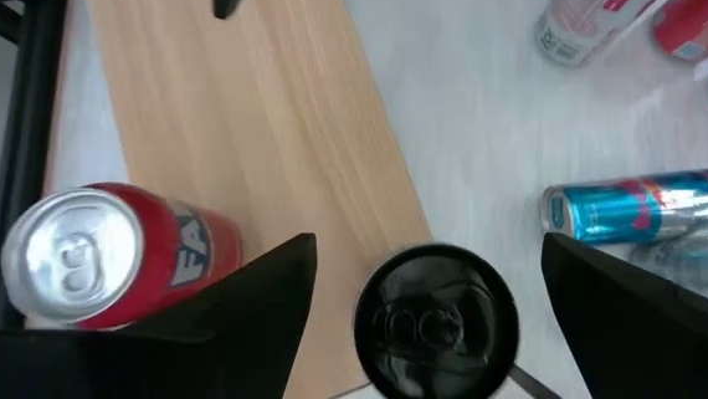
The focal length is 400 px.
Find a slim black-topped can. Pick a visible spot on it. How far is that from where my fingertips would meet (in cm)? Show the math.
Where the fingertips would meet: pixel (425, 250), depth ≈ 11.0 cm
Slim black-topped can: pixel (436, 317), depth ≈ 12.9 cm
Forward = object depth − fingertip depth = 12.9 − 11.0 = 1.9 cm
Right of the fingertips ≈ 0.5 cm
Down from the fingertips ≈ 2.5 cm
Straight-line distance = √(forward² + right² + down²) = √(1.9² + 0.5² + 2.5²) = 3.2 cm
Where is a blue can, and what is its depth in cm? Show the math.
Location: (640, 205)
Edges: (637, 177), (644, 244)
Span in pixels = √((644 − 637)² + (244 − 177)²) = 67 px
True span ≈ 5.1 cm
Distance = focal length × true span ÷ span in pixels = 400 × 5.1 ÷ 67 = 30.4 cm
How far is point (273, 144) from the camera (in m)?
0.301
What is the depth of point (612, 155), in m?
0.357
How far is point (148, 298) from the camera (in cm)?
16.9
